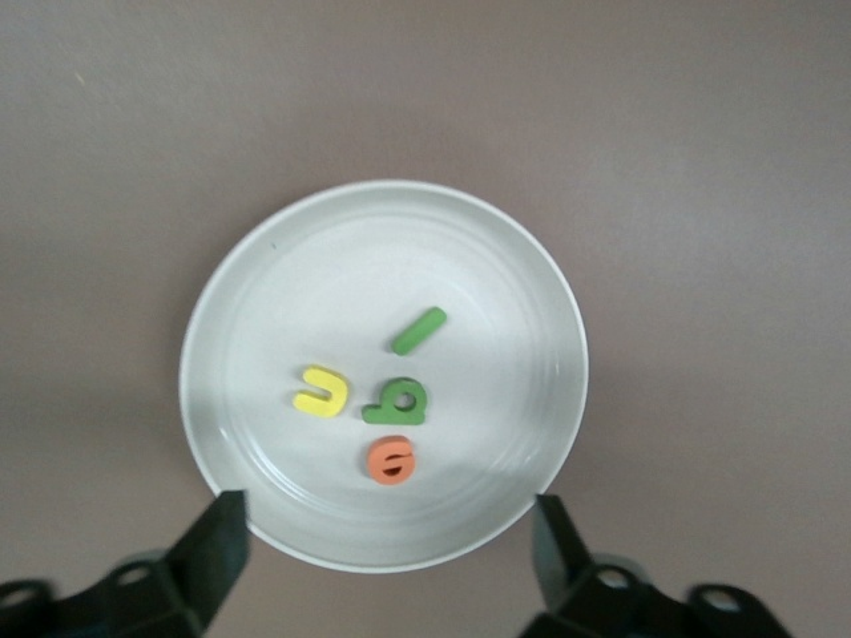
<question>how to center the jaws on the beige plate @ (251, 279)? left or right, up or down, how much
1: 7.2 centimetres to the right / 7.0 centimetres up
2: 7.2 centimetres to the left / 7.0 centimetres down
3: 7.2 centimetres to the left / 7.0 centimetres up
4: 7.2 centimetres to the right / 7.0 centimetres down</question>
<answer>3</answer>
<question>find the forward offset of the beige plate @ (251, 279) from the fingertips along the tool axis
1: 4.2 centimetres
2: 8.7 centimetres
3: 18.3 centimetres</question>
<answer>2</answer>
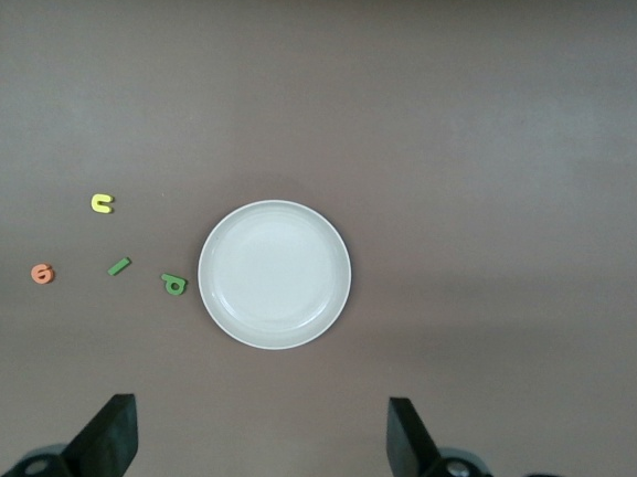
<question>find the forward offset of the beige plate @ (274, 274) from the fingertips along the tool axis
1: 81.2 centimetres
2: 41.4 centimetres</question>
<answer>2</answer>
